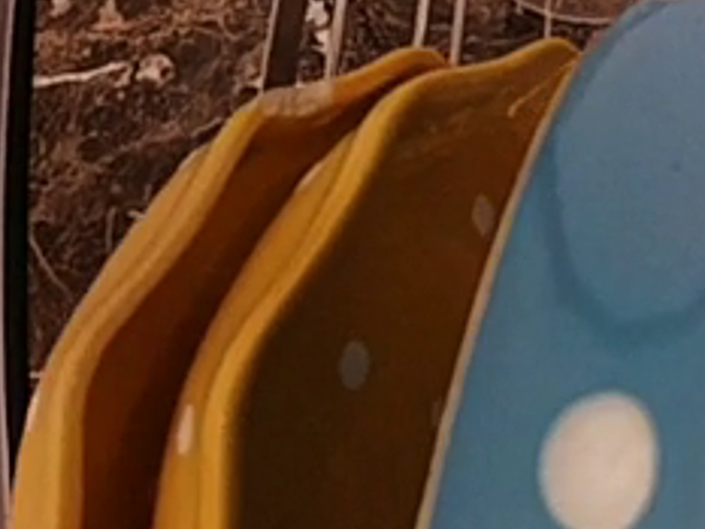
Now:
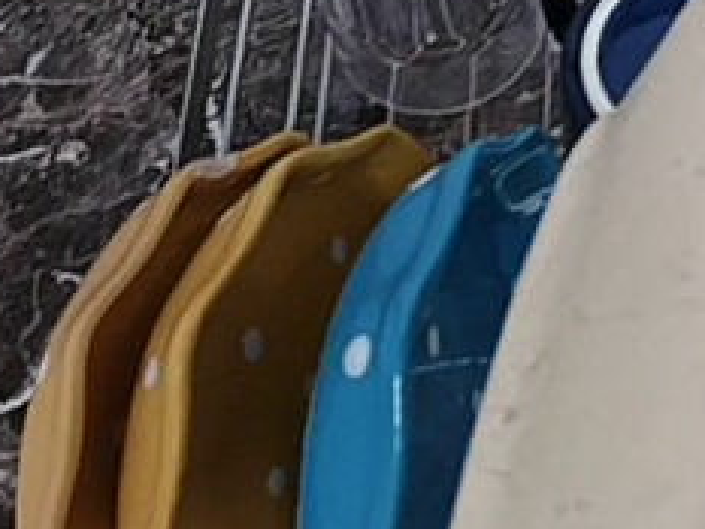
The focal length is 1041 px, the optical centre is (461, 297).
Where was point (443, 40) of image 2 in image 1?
out of view
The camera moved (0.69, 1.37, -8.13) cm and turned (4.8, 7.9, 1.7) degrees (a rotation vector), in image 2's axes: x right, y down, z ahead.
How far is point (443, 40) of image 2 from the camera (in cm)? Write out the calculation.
Same point in image 1: out of view, so can't triangulate
Estimated depth: about 34.3 cm
